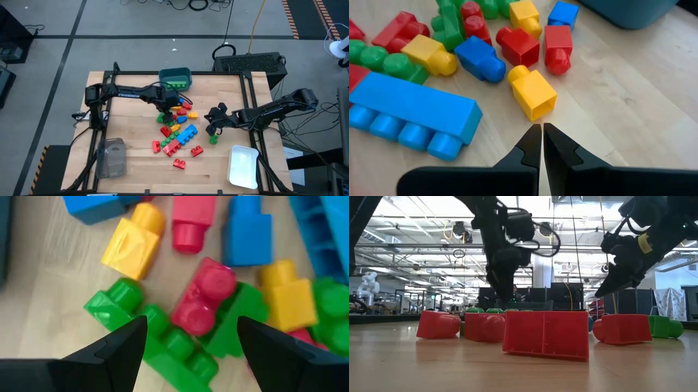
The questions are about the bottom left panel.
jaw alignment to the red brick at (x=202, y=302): right 9 mm and up 5 mm
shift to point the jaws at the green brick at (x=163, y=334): left 21 mm and down 25 mm
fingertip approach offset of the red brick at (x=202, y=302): 26 mm
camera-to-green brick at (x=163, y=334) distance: 147 mm
